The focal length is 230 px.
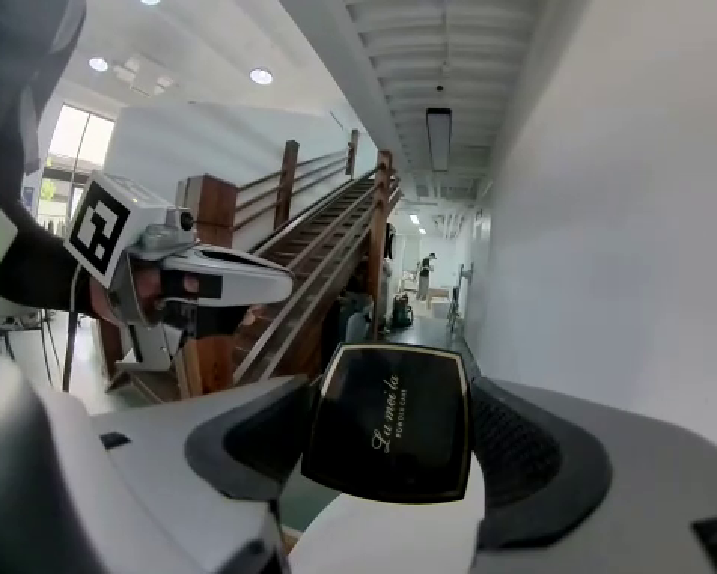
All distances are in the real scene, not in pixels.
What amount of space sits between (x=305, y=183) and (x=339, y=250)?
7.507 ft

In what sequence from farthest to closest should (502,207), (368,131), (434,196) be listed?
(434,196) → (368,131) → (502,207)

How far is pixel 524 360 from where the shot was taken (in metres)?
1.011

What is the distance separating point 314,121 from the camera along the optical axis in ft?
10.717

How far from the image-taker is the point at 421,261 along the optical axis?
391.0 cm

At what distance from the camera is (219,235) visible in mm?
721

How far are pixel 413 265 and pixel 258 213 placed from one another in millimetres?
2631

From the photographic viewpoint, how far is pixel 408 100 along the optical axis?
1.673 metres

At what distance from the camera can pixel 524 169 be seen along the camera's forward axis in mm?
1155

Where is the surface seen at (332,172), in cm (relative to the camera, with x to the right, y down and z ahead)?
(-54.4, -218.0, 407.9)

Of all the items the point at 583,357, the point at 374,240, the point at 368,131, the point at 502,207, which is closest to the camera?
the point at 583,357

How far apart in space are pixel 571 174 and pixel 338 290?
187.7 centimetres

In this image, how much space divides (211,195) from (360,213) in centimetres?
174.3

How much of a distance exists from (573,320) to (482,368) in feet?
5.201

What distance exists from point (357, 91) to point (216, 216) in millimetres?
1578

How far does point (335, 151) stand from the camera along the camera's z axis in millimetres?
4084

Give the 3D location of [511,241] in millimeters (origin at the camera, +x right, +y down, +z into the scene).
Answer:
(1141, -332, 1456)

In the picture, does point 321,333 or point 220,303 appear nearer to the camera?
point 220,303

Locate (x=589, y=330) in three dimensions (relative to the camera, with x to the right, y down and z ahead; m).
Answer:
(0.712, 0.153, 0.498)

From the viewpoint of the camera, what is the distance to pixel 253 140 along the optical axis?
238.6 cm

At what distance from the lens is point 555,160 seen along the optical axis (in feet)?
2.408

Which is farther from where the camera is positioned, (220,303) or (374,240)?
(374,240)

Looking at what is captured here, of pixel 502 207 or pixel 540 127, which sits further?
pixel 502 207
